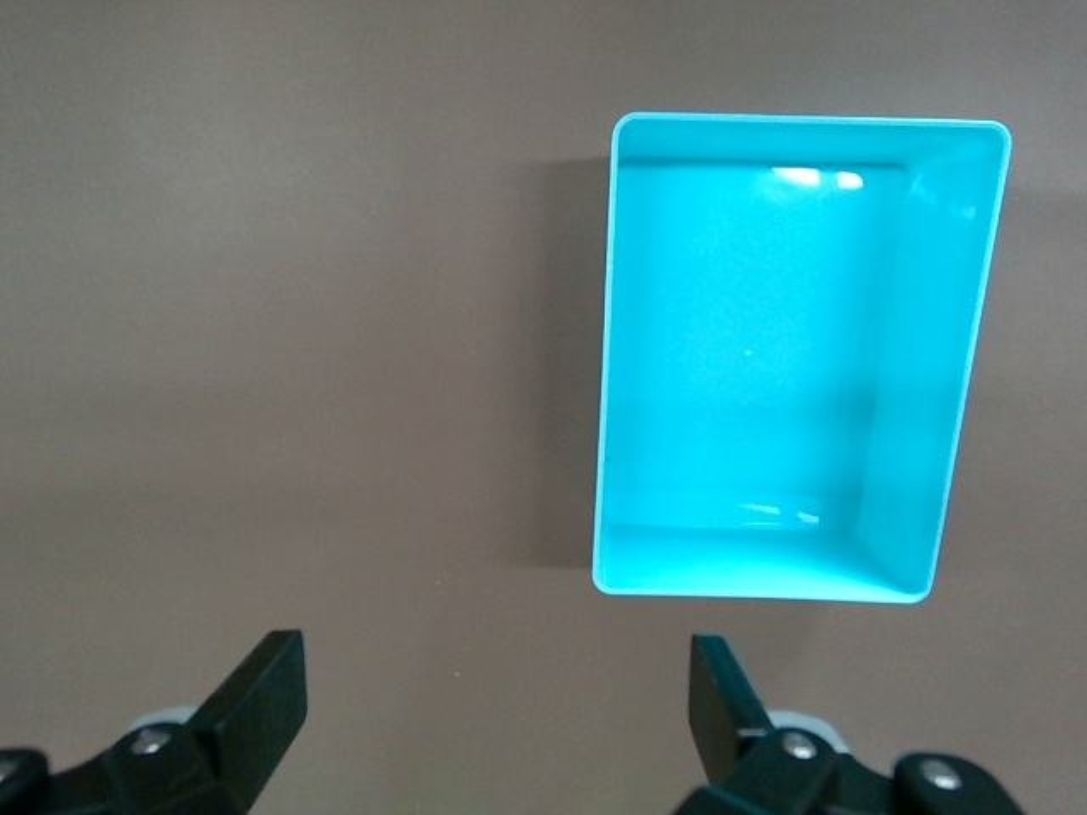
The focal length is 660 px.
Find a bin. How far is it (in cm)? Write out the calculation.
Location: (928, 342)
Edges: (790, 598), (811, 118)
Apparent span = √((811 − 790)² + (598 − 118)²) = 480 px
Real span ≈ 31.5 cm
Distance from the camera = focal length × real span ÷ apparent span = 660 × 31.5 ÷ 480 = 43.3 cm
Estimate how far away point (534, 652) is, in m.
0.595
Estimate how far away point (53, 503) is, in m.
0.574
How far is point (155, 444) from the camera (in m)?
0.559
